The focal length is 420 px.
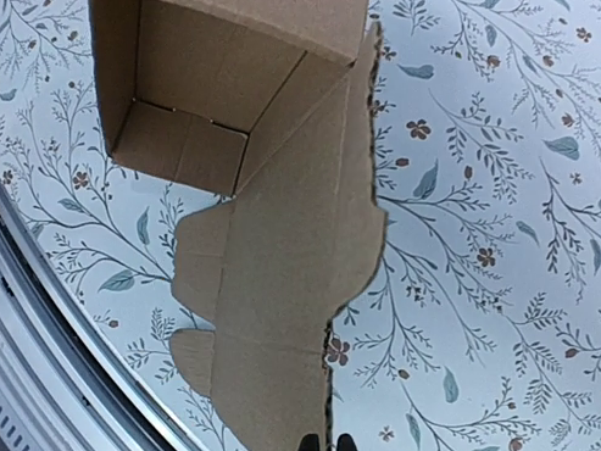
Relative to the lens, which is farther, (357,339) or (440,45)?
(440,45)

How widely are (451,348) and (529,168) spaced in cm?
14.6

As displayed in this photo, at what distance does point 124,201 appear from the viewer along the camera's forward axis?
306 mm

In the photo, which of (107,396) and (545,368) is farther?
(107,396)

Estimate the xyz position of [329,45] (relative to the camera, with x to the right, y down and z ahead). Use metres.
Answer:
(0.008, -0.055, 0.118)

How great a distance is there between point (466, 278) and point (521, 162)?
0.099m

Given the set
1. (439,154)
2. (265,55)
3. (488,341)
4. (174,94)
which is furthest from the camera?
(439,154)

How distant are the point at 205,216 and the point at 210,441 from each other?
0.165 m

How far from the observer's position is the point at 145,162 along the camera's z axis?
259 mm

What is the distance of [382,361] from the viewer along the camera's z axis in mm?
269

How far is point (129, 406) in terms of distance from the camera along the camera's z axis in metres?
0.287

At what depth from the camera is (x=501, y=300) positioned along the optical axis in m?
0.266

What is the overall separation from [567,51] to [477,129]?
0.129 metres

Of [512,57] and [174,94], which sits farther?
[512,57]

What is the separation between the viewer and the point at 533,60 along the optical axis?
0.958ft

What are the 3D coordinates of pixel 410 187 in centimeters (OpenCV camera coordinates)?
(7.7, -2.7, 28.6)

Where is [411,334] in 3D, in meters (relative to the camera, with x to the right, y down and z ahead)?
(0.075, 0.074, 0.270)

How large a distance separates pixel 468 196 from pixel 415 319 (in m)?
0.096

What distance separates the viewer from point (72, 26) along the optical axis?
344mm

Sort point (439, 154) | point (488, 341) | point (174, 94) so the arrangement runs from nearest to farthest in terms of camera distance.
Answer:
point (174, 94) < point (488, 341) < point (439, 154)

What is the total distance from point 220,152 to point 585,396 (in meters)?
0.323

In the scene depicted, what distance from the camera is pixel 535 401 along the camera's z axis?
9.89 inches

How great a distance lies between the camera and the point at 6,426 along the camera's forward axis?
0.285m
